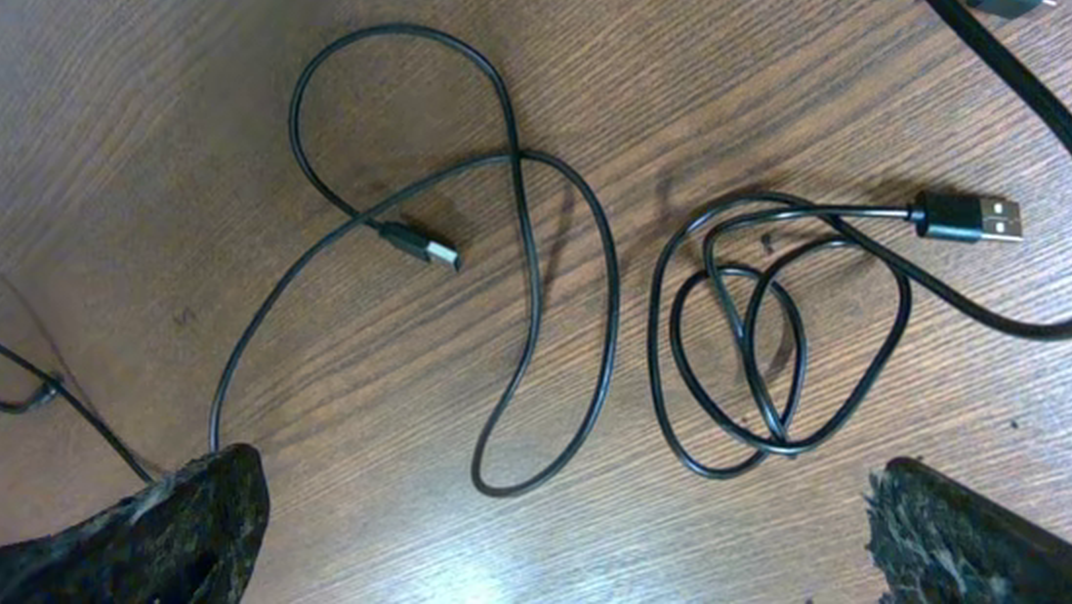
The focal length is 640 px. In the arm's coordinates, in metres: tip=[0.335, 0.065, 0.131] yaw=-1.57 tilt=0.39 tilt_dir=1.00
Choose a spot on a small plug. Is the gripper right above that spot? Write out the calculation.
Small plug: pixel (428, 249)
Going straight down, the gripper lands at: (707, 271)
Gap right in the picture ≈ -0.108 m
Gap up in the picture ≈ 0.001 m
Picture right, in the arm's axes = (cos(yaw), sin(yaw)) = (cos(-1.57), sin(-1.57)) = (0.001, -1.000)
Picture up, in the arm's axes = (-sin(yaw), cos(yaw)) = (1.000, 0.001)
Move = gap right × picture right + gap up × picture up = -0.108 × (0.001, -1.000) + 0.001 × (1.000, 0.001) = (0.001, 0.108) m
Goal = tip + move = (0.335, 0.065) + (0.001, 0.108) = (0.336, 0.173) m
Distance to move = √(0.001² + 0.108²) = 0.108 m
Lined up (within 0.02 m)? 0.108 ≥ 0.02, so no
